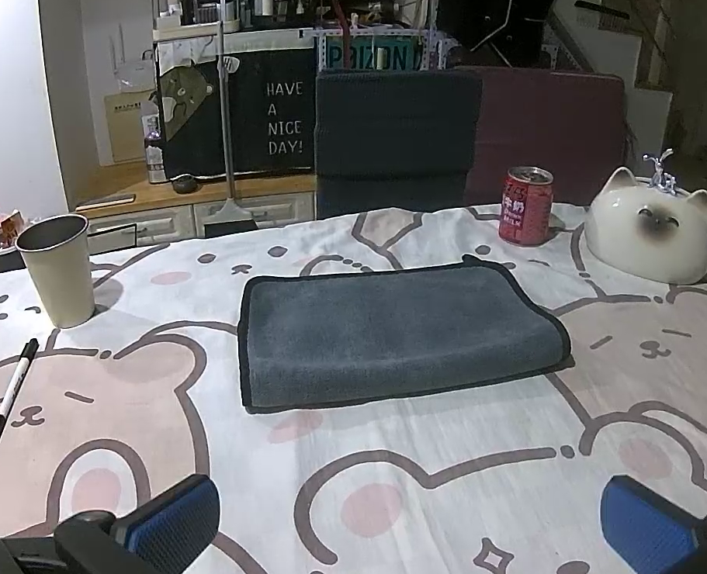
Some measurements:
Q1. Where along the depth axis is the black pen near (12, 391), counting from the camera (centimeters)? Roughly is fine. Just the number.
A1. 48

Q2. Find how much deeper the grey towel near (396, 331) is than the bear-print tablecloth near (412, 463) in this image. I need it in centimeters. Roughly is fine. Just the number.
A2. 13

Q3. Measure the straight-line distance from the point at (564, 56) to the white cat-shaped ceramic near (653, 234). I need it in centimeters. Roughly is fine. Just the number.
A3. 182

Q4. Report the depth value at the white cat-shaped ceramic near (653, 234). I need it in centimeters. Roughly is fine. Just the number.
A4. 63

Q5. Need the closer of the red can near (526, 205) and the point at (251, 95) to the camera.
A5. red can near (526, 205)

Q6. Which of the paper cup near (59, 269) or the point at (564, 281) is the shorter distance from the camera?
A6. paper cup near (59, 269)

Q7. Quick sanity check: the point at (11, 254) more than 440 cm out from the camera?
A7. no

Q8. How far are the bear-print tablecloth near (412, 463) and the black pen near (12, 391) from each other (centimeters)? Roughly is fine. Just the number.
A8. 38

